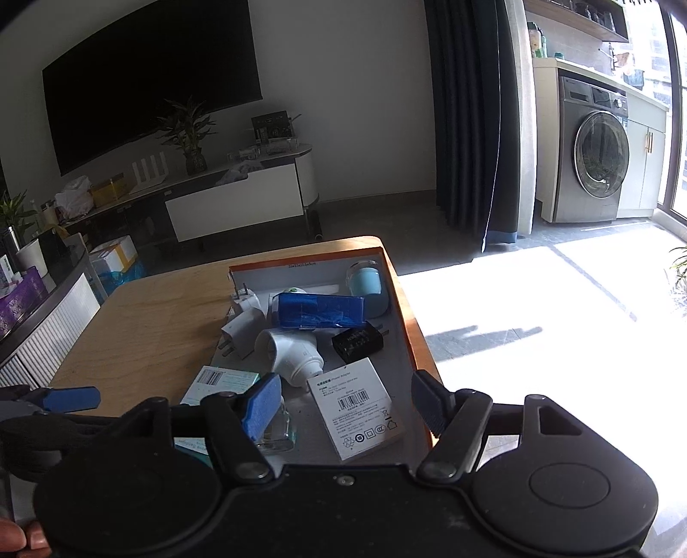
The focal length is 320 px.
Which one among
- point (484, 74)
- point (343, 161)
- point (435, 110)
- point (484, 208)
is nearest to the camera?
point (484, 74)

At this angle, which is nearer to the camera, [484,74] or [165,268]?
[484,74]

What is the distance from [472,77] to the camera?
929mm

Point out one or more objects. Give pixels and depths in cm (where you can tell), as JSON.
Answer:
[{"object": "light blue jar", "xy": [365, 278], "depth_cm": 37.7}, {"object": "small glass bottle", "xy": [274, 425]}, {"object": "blue box", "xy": [319, 311], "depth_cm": 31.3}, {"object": "orange-rimmed box lid", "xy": [395, 347]}, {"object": "black charger", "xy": [358, 341], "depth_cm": 33.7}, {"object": "white adapter box", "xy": [356, 412], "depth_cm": 25.2}]

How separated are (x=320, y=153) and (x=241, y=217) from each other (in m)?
0.587

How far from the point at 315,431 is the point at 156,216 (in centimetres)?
164.3

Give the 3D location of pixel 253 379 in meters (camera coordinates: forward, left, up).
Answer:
(0.295, 0.090, -0.075)

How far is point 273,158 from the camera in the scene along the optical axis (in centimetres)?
123.1

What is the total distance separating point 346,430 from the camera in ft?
0.797

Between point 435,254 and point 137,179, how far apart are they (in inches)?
63.36

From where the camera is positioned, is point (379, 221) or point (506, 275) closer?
point (506, 275)

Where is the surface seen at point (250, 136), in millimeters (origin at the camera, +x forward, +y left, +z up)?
(1428, 487, 847)

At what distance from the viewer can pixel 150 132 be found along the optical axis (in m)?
1.263

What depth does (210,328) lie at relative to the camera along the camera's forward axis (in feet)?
1.335

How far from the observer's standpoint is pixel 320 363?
313 millimetres

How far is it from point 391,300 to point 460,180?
3.782ft

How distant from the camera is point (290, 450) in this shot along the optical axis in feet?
0.850

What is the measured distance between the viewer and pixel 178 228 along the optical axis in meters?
1.234
